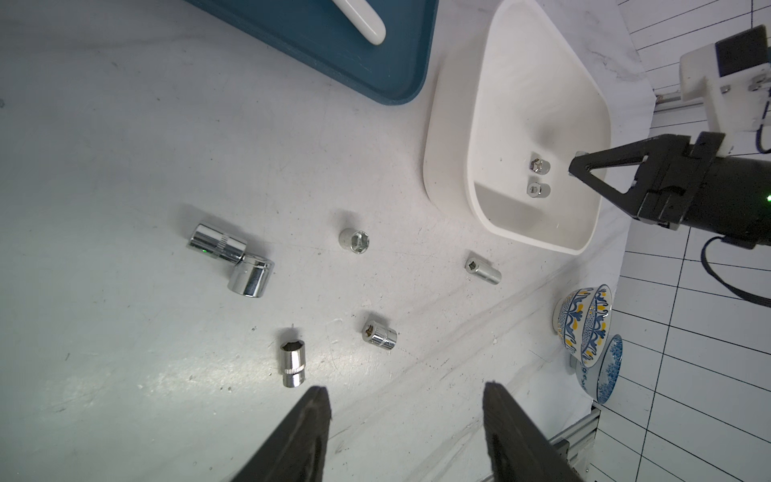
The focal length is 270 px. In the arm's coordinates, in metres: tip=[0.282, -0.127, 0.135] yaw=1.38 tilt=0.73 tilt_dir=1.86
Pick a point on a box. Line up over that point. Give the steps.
Box: at (534, 113)
Where the gripper would land: (289, 296)
Error right in the image ≈ 0.281 m
Error up in the image ≈ 0.154 m
Image right, in the arm's axes = (cos(yaw), sin(yaw)) = (cos(1.38), sin(1.38)) = (0.190, 0.982)
Image up, in the arm's axes = (-sin(yaw), cos(yaw)) = (-0.982, 0.190)
Move = error right × image right + error up × image up = 0.281 × (0.190, 0.982) + 0.154 × (-0.982, 0.190) = (-0.098, 0.305) m
New position = tip + move = (0.282, -0.127) + (-0.098, 0.305) = (0.184, 0.178) m
Distance to move = √((-0.098)² + 0.305²) = 0.320 m
Lined up before moving (within 0.02 m)? 0.320 ≥ 0.02, so no
